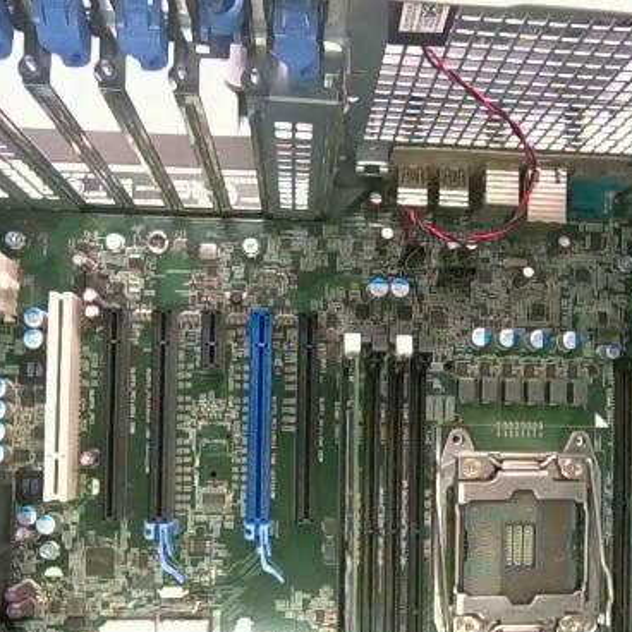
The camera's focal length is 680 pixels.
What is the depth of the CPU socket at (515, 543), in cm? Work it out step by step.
True size: about 7.8 cm
Edges: (433, 544), (601, 542)
Size in pixels = sqrt((601 - 433)^2 + (544 - 542)^2) = 168 px
Distance = focal length * true size / size in pixels = 680 * 7.8 / 168 = 31.6 cm
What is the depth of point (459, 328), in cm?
30.5
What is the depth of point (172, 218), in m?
0.30
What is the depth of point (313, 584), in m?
0.30
